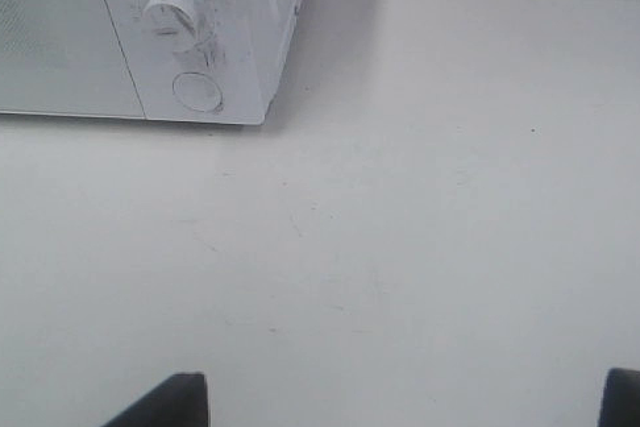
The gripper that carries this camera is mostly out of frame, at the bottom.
camera-to-microwave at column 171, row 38 distance - 44.3 cm
finger alignment to the microwave - left: 14.8 cm and up: 4.4 cm
